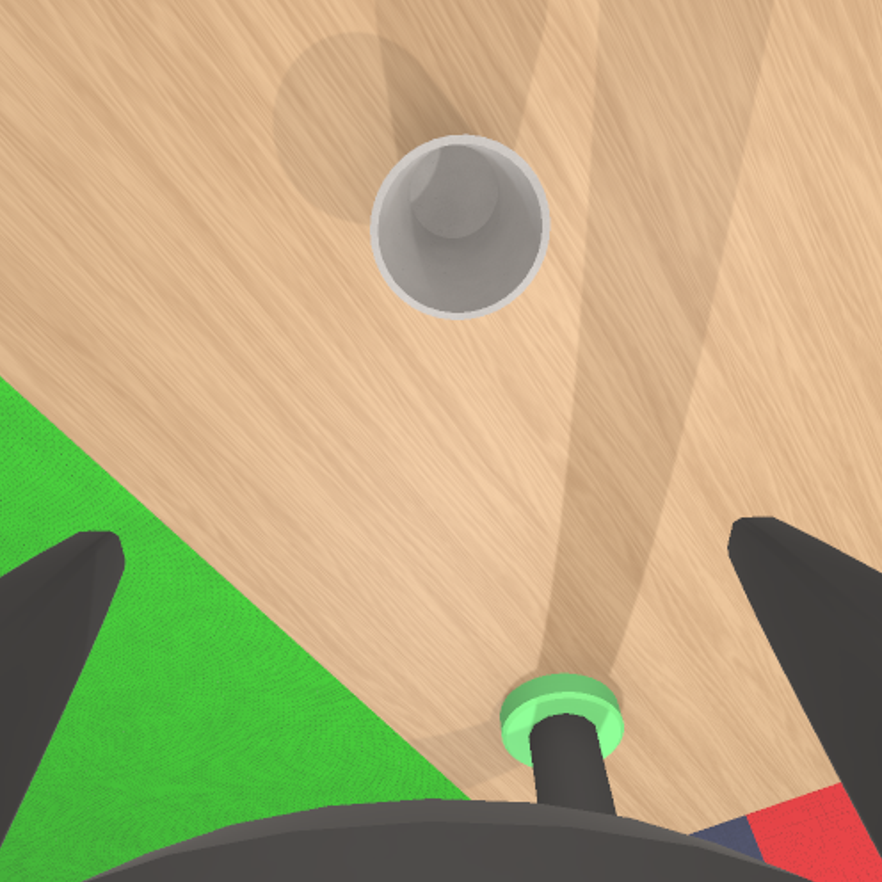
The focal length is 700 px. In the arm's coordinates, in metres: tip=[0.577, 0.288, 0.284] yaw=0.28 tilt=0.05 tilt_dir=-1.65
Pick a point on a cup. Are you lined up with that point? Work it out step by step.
Cup: pixel (459, 226)
Where the gripper would land: (427, 216)
Offset right in the image ≈ 0.015 m
Offset up in the image ≈ -0.004 m
Image right, in the arm's axes = (cos(yaw), sin(yaw)) = (cos(0.28), sin(0.28)) = (0.961, 0.276)
Image up, in the arm's axes = (-sin(yaw), cos(yaw)) = (-0.276, 0.961)
Move = offset right * image right + offset up * image up = 0.015 * (0.961, 0.276) + (-0.004) * (-0.276, 0.961) = (0.016, 0.000) m
Goal = tip + move = (0.577, 0.288) + (0.016, 0.000) = (0.593, 0.288) m
Distance to move = sqrt(0.016^2 + 0.000^2) = 0.016 m
Lined up (within 0.02 m)? 0.016 < 0.02, so yes
